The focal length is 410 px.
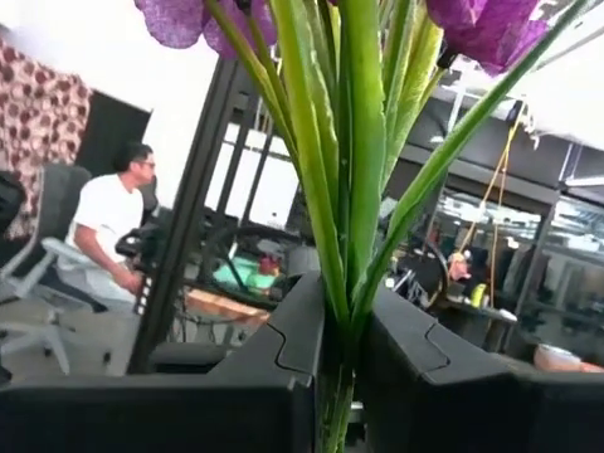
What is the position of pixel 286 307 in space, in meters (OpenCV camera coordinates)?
(-0.003, 0.016, 0.081)

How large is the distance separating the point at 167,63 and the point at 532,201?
4308mm

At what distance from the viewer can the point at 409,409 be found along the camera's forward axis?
6.2 centimetres

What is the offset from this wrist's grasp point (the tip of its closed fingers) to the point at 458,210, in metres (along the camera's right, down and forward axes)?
(1.833, -0.205, 4.670)

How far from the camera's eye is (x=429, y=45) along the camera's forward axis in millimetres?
96

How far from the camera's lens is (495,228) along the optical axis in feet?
15.867

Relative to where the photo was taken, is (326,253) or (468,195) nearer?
(326,253)

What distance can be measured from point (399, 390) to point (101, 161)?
13.105 feet

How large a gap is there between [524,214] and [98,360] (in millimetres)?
4651

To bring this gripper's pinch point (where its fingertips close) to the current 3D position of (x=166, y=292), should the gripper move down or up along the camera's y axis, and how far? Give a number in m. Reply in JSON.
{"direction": "down", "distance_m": 0.080}

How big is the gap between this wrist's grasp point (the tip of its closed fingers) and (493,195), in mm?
5228

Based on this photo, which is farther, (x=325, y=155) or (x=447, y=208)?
(x=447, y=208)

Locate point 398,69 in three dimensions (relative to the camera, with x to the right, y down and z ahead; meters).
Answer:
(0.022, -0.036, 0.093)

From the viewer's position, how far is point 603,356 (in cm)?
469.7

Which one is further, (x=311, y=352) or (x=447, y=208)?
(x=447, y=208)

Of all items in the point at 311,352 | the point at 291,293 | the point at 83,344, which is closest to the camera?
the point at 311,352

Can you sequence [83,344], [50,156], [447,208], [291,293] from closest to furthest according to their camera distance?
[291,293]
[83,344]
[50,156]
[447,208]

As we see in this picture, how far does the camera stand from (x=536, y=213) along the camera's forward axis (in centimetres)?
484.2

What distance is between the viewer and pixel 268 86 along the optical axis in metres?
0.094

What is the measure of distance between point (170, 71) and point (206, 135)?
3508mm

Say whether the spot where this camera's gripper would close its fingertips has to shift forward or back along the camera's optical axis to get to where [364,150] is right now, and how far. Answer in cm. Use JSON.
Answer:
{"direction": "back", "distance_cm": 1.9}

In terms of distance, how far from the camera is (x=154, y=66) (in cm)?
362.4

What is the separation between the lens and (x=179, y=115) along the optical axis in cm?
375.2

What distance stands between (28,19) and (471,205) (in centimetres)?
464.9

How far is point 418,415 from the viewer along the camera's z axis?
0.194 feet

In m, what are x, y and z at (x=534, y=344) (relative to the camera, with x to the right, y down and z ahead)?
(2.785, 1.408, 4.851)

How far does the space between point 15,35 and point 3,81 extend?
695mm
